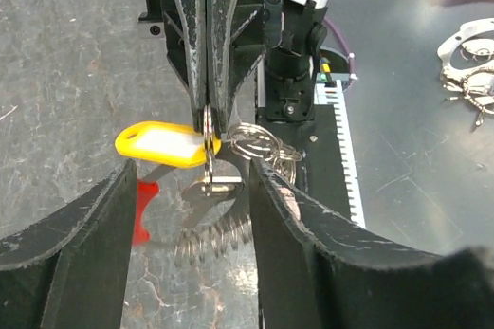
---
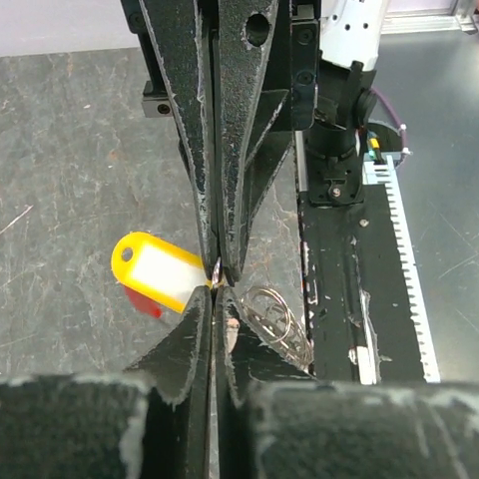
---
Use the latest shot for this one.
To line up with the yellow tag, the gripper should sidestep left.
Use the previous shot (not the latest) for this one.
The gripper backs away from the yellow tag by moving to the right.
